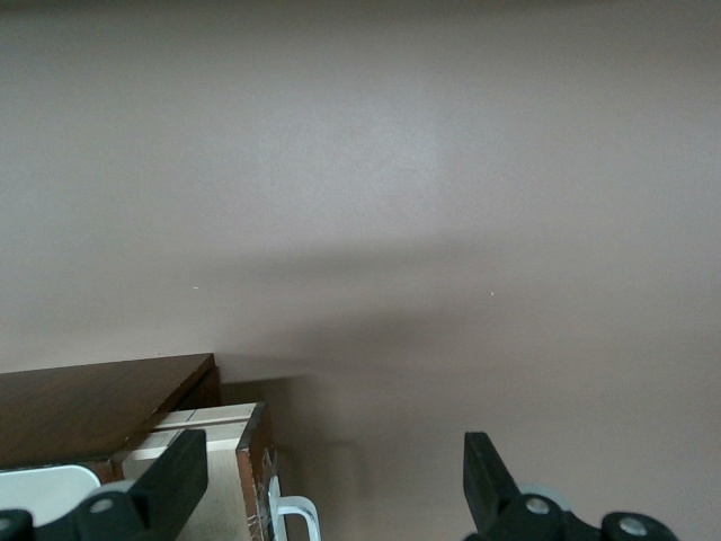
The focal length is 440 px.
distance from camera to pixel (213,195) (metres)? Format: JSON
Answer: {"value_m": 0.465}
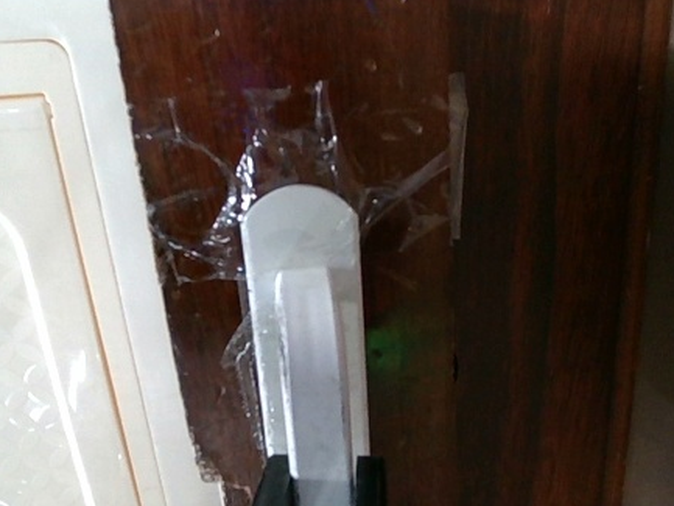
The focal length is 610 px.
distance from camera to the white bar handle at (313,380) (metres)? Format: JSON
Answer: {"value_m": 0.138}
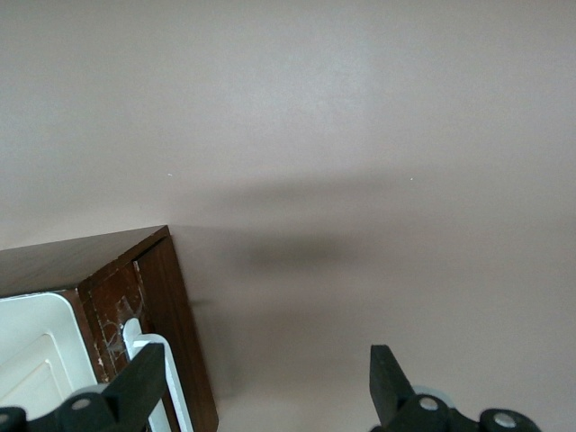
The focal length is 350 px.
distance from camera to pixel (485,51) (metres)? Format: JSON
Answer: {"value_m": 0.423}
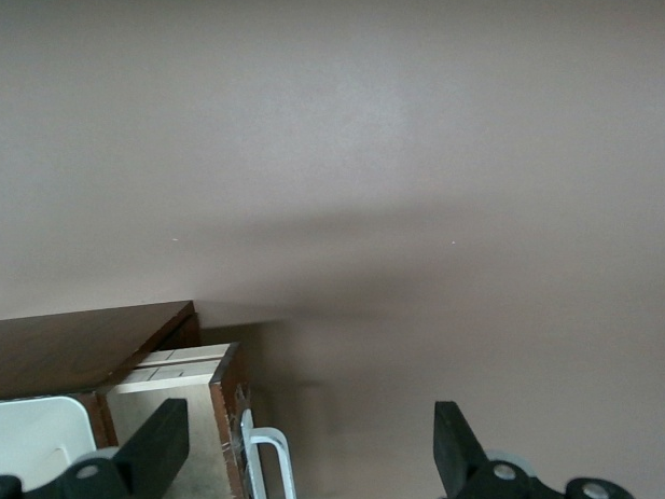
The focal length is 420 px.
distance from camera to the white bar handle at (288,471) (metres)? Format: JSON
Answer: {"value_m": 0.389}
